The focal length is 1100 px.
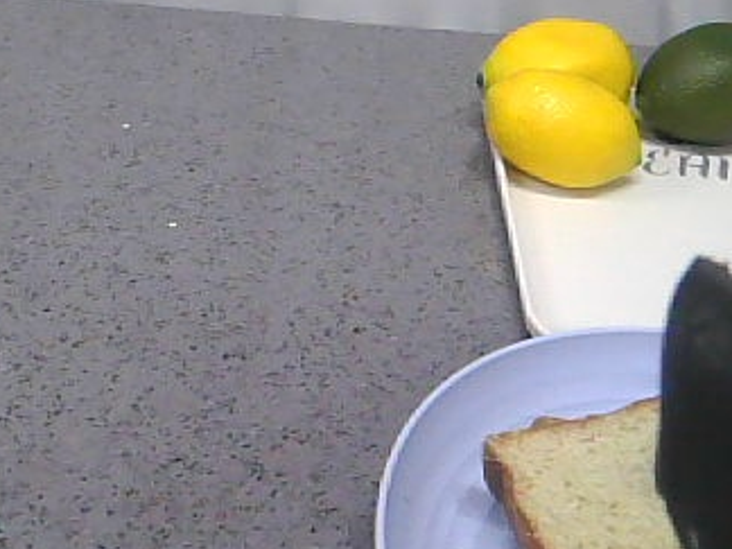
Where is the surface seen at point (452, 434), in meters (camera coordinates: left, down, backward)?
(-0.029, 0.054, -0.389)

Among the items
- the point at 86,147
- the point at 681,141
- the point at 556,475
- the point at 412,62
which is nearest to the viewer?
the point at 556,475

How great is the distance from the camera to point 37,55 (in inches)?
25.78

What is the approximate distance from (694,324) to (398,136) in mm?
515

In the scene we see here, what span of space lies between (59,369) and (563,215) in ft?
0.833

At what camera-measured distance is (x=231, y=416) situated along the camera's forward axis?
1.357 ft

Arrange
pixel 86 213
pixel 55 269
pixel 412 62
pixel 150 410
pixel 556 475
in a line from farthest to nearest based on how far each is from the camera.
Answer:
pixel 412 62 > pixel 86 213 > pixel 55 269 > pixel 150 410 > pixel 556 475

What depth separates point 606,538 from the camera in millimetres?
354

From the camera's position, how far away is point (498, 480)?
0.371 meters

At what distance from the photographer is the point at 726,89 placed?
1.917ft

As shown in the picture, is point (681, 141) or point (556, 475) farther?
point (681, 141)

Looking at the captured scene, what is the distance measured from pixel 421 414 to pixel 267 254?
152 millimetres

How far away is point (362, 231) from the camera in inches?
20.60

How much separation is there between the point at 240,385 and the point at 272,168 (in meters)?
0.167

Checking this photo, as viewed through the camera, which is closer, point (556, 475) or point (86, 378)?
point (556, 475)

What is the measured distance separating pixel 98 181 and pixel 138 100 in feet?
0.308

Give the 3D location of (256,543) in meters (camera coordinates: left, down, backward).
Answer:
(0.036, 0.085, -0.368)

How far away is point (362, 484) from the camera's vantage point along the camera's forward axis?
394mm

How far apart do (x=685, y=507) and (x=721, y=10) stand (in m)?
0.705

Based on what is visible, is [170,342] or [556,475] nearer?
[556,475]

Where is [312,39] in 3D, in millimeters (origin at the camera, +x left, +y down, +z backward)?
(34, -153, -713)

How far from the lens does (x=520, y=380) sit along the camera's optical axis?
40.9 cm

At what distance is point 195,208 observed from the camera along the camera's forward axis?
0.528 meters
